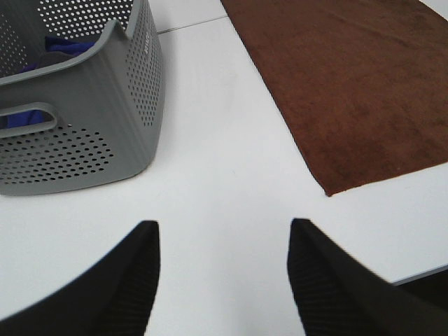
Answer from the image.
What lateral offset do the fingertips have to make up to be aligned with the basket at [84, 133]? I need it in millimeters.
147 millimeters left.
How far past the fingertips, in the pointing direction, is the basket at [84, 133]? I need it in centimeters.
Around 26 centimeters.
